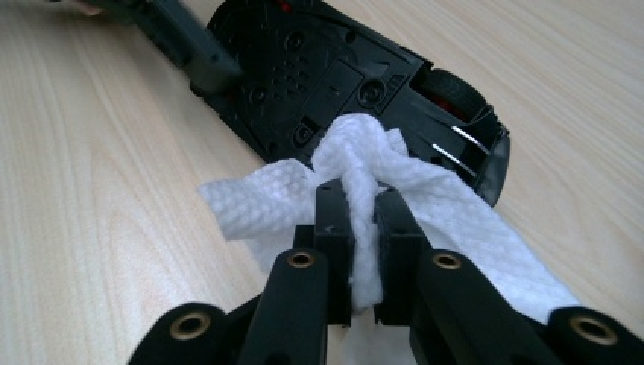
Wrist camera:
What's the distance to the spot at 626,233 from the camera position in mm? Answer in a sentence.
It's 149 millimeters away.
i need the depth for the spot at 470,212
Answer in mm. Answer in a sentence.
I'd estimate 102 millimeters.
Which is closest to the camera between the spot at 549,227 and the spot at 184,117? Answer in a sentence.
The closer one is the spot at 549,227.
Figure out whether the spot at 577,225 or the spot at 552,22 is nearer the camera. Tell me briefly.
the spot at 577,225
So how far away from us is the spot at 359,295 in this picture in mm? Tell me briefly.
Depth: 78 millimeters.
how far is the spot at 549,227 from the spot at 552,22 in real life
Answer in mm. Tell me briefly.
Just about 177 millimeters.
